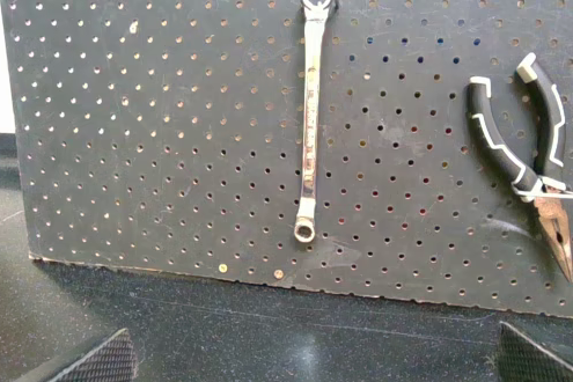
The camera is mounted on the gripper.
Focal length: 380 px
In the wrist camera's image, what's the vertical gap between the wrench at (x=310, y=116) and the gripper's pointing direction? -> Up by 0.8 cm
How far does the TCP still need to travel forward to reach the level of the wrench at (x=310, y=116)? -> ~22.5 cm
